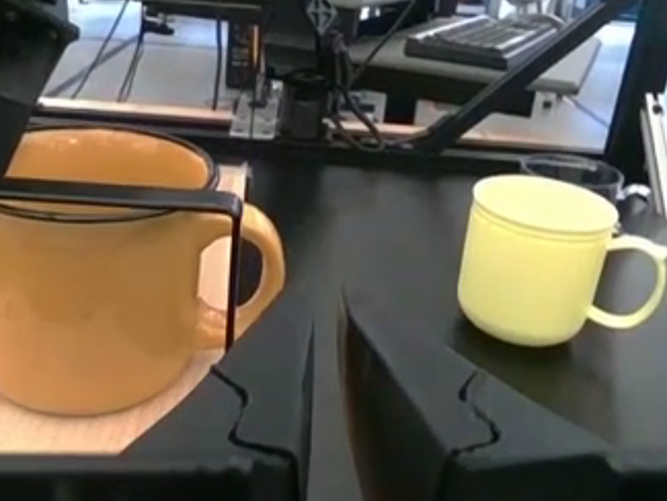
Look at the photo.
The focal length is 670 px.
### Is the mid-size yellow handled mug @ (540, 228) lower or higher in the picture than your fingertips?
higher

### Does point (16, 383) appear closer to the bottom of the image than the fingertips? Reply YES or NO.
YES

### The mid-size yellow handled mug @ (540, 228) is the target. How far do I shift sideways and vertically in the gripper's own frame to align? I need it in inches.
5.8 inches right and 3.5 inches down

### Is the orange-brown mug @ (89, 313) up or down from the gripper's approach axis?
down

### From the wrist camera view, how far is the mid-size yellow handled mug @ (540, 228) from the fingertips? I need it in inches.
about 12.2 inches

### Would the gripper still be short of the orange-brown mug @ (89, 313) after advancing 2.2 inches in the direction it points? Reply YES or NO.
YES

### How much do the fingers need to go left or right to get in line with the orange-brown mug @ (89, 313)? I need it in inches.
3.2 inches left

